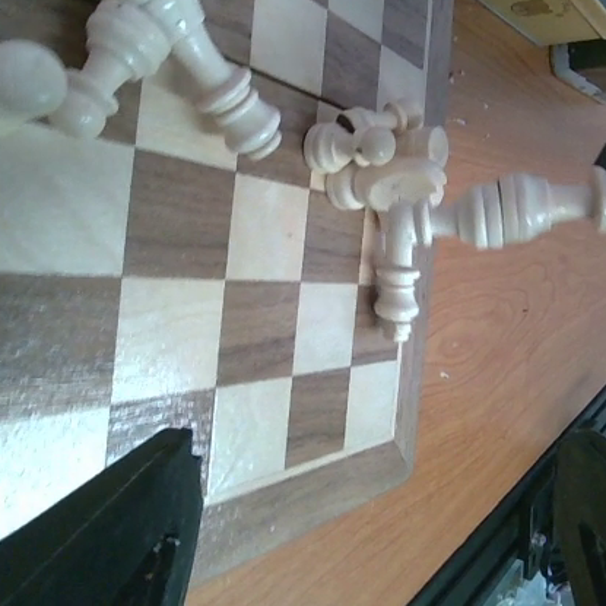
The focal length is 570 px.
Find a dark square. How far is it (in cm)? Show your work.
Position in the image: (181, 197)
Endpoints: (173, 277), (184, 160)
Apparent span = √((184 - 173)² + (277 - 160)²) = 118 px
True span ≈ 2.9 cm
Depth = focal length · true span / apparent span = 570 · 2.9 / 118 = 14.0 cm
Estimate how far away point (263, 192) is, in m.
0.17
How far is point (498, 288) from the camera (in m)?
0.38
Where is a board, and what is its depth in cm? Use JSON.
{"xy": [117, 288], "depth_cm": 13.0}
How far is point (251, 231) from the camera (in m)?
0.16
